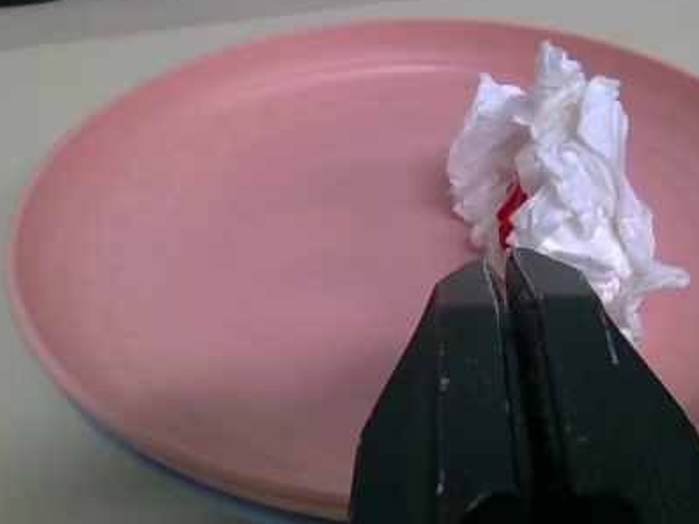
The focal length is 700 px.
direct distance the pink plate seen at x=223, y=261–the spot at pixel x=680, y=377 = 12 centimeters
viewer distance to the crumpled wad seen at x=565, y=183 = 15 centimeters
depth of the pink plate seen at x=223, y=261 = 19 centimeters
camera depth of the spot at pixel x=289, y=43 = 25 centimeters
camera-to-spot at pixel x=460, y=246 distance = 19 centimeters
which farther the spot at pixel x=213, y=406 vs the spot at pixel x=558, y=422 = the spot at pixel x=213, y=406
